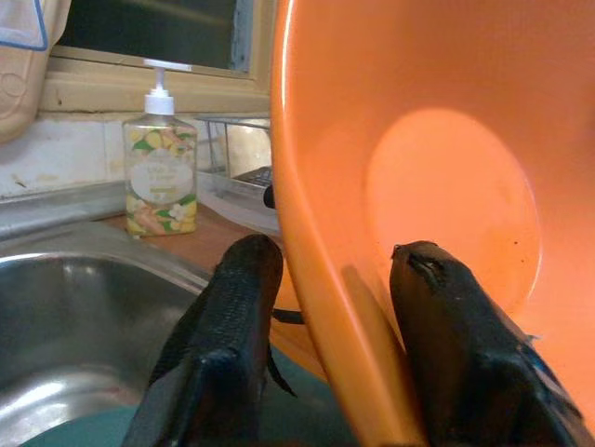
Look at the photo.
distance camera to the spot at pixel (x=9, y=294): 32.8cm.
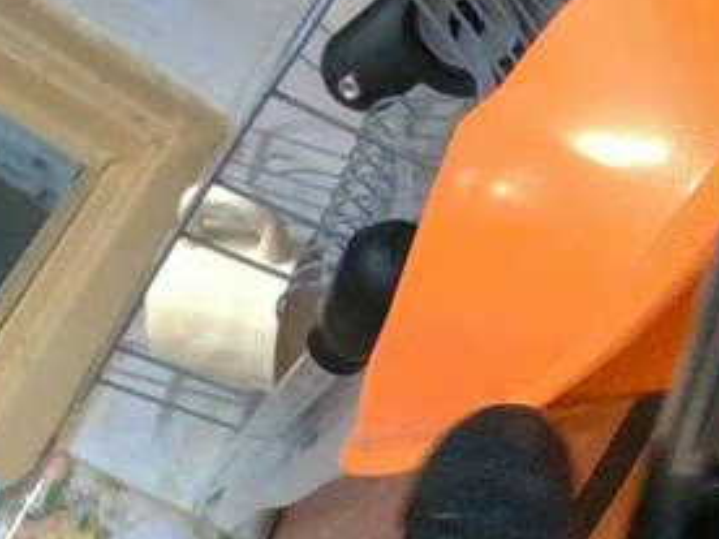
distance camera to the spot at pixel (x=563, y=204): 31.1cm.
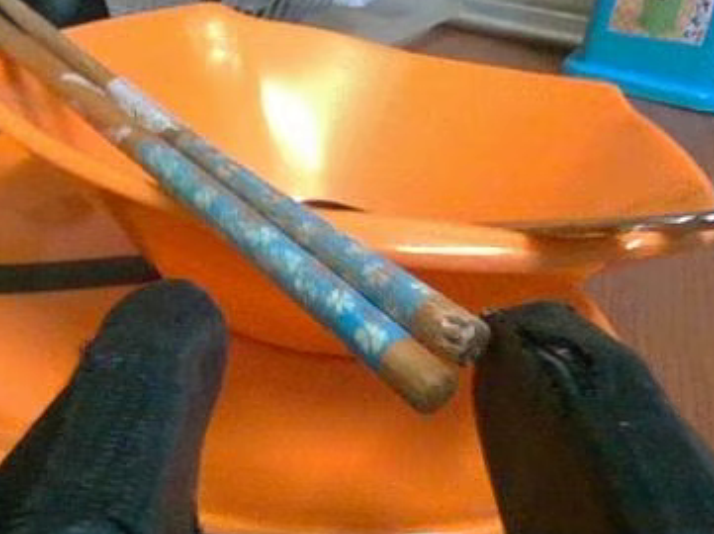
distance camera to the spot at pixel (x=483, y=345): 10.4cm.
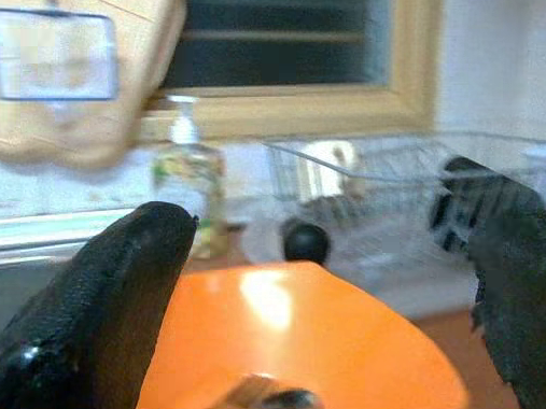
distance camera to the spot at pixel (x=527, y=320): 7.6cm.
